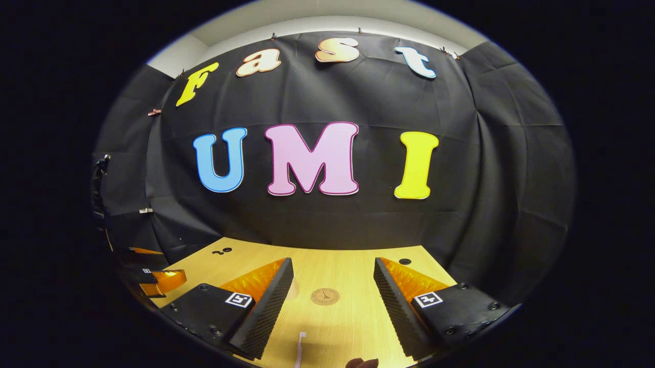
When point (325,291) and point (264,124) are compared by distance to the camera, the closer is point (325,291).
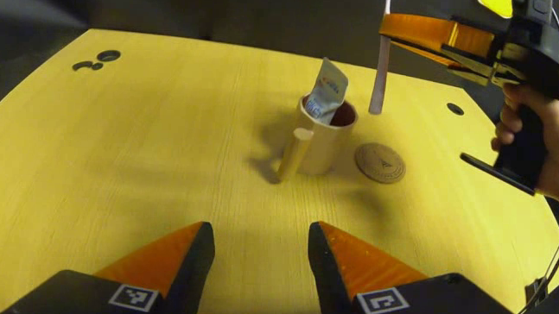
When point (428,233) and point (198,107) are compared by distance to the camera, the closer is point (428,233).
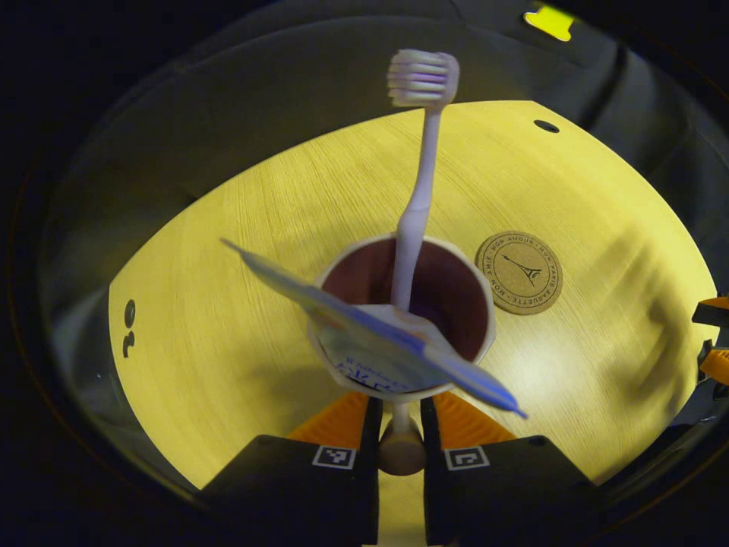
When point (364,458) and point (306,177) are compared by distance to the camera, the closer is point (364,458).
